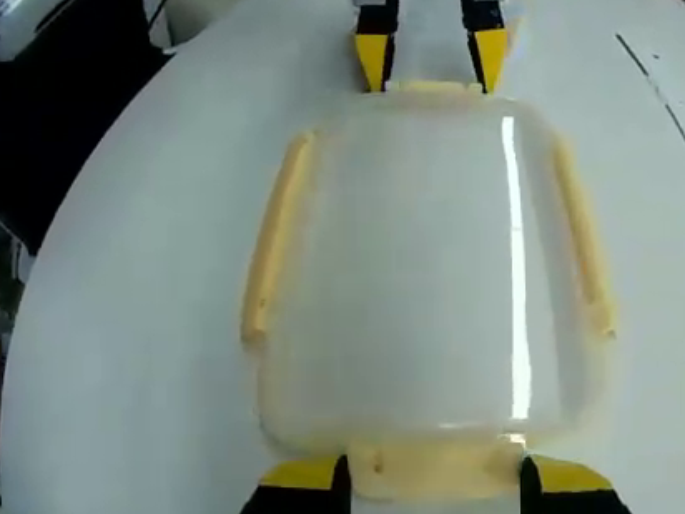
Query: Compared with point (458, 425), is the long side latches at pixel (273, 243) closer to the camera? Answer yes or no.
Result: No
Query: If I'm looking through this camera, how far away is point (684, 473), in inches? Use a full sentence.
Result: From the viewpoint of this photo, point (684, 473) is 2.9 inches away.
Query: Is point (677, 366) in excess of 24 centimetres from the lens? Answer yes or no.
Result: No
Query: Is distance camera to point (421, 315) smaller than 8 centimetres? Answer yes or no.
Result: No
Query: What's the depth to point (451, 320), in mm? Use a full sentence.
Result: The estimated depth of point (451, 320) from the camera is 138 millimetres.
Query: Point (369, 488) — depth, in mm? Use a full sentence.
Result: Point (369, 488) is at a depth of 103 millimetres.
